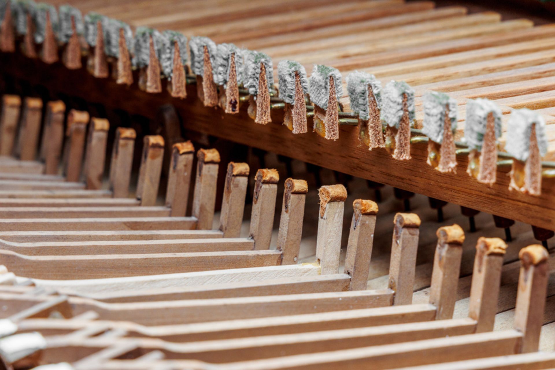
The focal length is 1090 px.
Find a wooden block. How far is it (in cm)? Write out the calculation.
Location: (446, 270)
Endpoints: (440, 319), (451, 225)
Apparent size = √((451 − 440)² + (319 − 225)²) = 95 px
True size ≈ 3.6 cm
Distance from the camera = focal length × true size / apparent size = 1090 × 3.6 / 95 = 41.3 cm
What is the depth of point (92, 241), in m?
0.464
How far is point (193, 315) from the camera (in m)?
0.388
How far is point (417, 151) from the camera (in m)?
0.449
